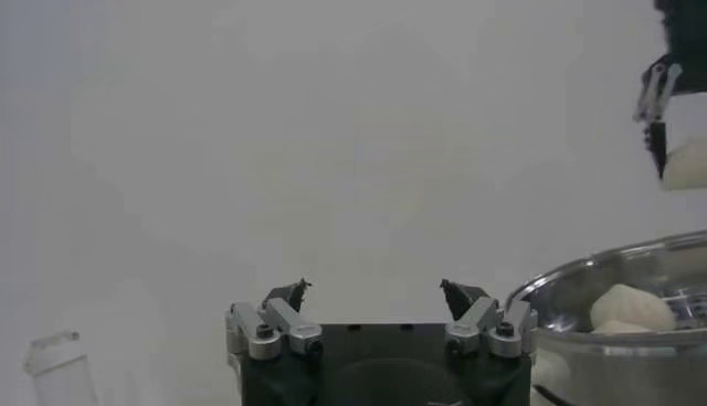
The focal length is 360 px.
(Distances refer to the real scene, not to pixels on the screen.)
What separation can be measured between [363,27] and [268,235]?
0.402 metres

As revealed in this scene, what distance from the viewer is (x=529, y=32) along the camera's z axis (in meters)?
0.664

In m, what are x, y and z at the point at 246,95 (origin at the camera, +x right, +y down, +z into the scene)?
(-0.186, -0.187, 0.621)

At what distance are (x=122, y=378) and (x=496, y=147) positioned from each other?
76.8cm

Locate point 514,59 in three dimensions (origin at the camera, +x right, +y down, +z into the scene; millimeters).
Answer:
(291, -266, 661)

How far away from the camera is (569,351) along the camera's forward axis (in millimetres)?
297

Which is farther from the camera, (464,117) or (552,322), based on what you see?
(464,117)

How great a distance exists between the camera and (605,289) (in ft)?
1.535

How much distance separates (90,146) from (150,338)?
0.339 metres

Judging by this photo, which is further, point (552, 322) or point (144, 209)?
point (144, 209)

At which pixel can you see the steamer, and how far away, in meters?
[619,298], 0.399 meters

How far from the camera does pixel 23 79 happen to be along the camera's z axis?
585 mm

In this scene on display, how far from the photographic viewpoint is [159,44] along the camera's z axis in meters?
0.606

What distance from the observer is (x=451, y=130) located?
65.0cm

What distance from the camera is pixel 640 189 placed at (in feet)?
2.157

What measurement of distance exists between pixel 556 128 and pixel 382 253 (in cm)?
39.0

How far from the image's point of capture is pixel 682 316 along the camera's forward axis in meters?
0.426

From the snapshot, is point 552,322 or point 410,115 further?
point 410,115
